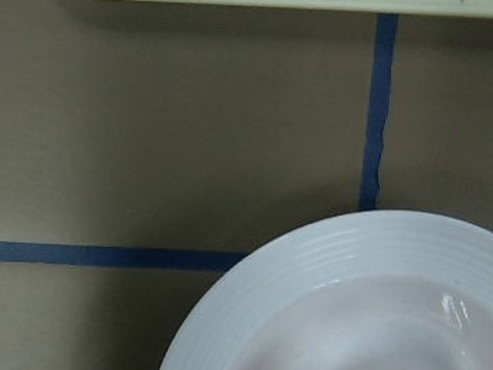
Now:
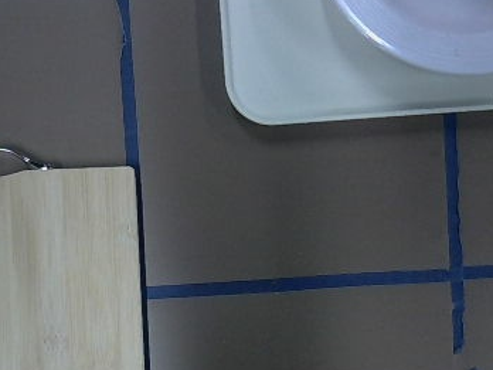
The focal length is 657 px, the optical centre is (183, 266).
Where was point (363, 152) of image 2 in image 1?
[244, 61]
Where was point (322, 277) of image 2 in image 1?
[159, 249]
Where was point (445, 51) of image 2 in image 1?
out of view
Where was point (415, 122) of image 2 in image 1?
[333, 22]
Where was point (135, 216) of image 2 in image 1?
out of view
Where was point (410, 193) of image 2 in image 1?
[309, 135]
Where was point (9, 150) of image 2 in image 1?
out of view
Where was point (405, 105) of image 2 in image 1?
out of view
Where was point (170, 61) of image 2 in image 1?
out of view
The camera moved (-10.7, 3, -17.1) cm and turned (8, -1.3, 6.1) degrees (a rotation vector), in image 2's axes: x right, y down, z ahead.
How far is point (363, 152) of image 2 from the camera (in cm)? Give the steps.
Same point in image 1: (244, 61)
Lens distortion: small
With the camera's turn undone = (244, 61) rotated by (-8, 1.3, -6.1) degrees = (240, 152)
Shift in x = 240 − 363 = -123 px
Pixels from centre = 240 − 183 = 57 px
Depth = (focal length × move right − pixels from centre × move ahead) / shift = (657 × (-10.7) − 57 × (-17.1)) / (-123) = (-7029.9 − (-974.7)) / (-123) = -6055.2 / (-123) = 49.2 cm
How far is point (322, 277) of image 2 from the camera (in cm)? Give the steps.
Same point in image 1: (159, 249)
Lens distortion: small
With the camera's turn undone = (159, 249) rotated by (-8, 1.3, -6.1) degrees = (177, 343)
Shift in x = 177 − 322 = -145 px
Pixels from centre = 177 − 183 = -6 px
Depth = (focal length × move right − pixels from centre × move ahead) / shift = (657 × (-10.7) − (-6) × (-17.1)) / (-145) = (-7029.9 − 102.6) / (-145) = -7132.5 / (-145) = 49.2 cm
